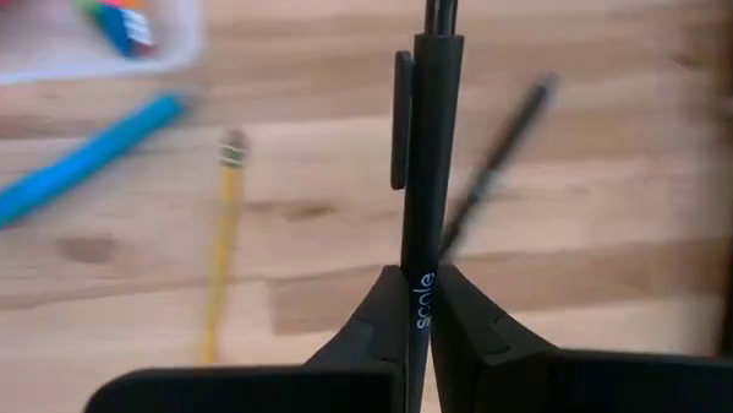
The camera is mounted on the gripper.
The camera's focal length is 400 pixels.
Pixel <712, 223> appears at a camera distance of 9.9 inches.
Pixel <290, 204> appears at a camera distance of 9.4 inches.
Pixel <319, 217> appears at a camera distance of 9.5 inches.
